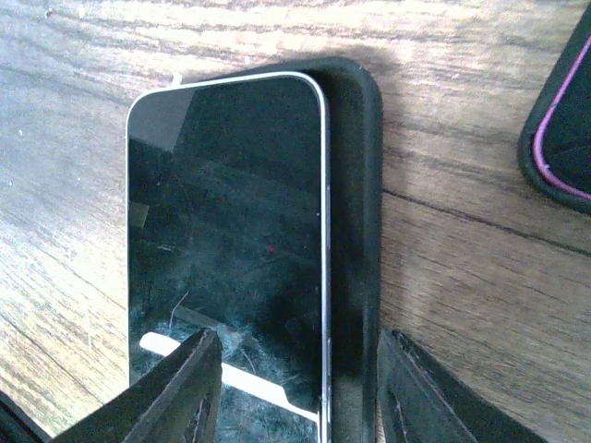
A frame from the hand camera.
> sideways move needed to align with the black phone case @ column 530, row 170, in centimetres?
Around 5cm right.
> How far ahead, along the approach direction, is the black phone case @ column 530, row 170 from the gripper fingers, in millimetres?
Estimated 11mm.
